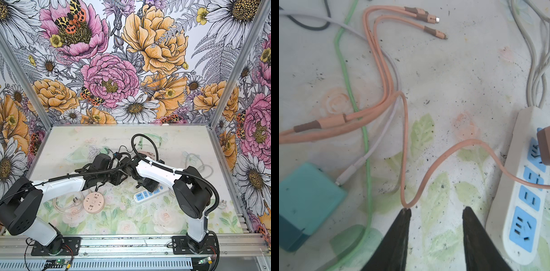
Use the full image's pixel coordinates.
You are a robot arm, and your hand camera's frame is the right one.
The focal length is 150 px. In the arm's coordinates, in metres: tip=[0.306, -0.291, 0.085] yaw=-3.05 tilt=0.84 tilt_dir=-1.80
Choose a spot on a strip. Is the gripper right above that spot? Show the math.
Strip: at (519, 131)
Where the gripper would land: (412, 205)
Error right in the picture ≈ 0.149 m
Error up in the picture ≈ 0.087 m
Picture right, in the arm's axes = (cos(yaw), sin(yaw)) = (cos(-3.05), sin(-3.05)) = (-0.996, -0.091)
Picture up, in the arm's axes = (-sin(yaw), cos(yaw)) = (0.091, -0.996)
Move = error right · picture right + error up · picture up = 0.149 · (-0.996, -0.091) + 0.087 · (0.091, -0.996) = (-0.140, -0.100) m
Goal = tip + move = (0.306, -0.291) + (-0.140, -0.100) = (0.166, -0.391) m
Length of the move = √((-0.140)² + (-0.100)²) = 0.172 m
Lined up (within 0.02 m)? 0.172 ≥ 0.02, so no
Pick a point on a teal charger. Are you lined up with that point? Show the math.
Teal charger: at (300, 201)
Where the gripper would land: (412, 205)
Error right in the picture ≈ -0.087 m
Error up in the picture ≈ 0.009 m
Picture right, in the arm's axes = (cos(yaw), sin(yaw)) = (cos(-3.05), sin(-3.05)) = (-0.996, -0.091)
Picture up, in the arm's axes = (-sin(yaw), cos(yaw)) = (0.091, -0.996)
Move = error right · picture right + error up · picture up = -0.087 · (-0.996, -0.091) + 0.009 · (0.091, -0.996) = (0.087, -0.001) m
Goal = tip + move = (0.306, -0.291) + (0.087, -0.001) = (0.393, -0.292) m
Length of the move = √(0.087² + (-0.001)²) = 0.087 m
Lined up (within 0.02 m)? 0.087 ≥ 0.02, so no
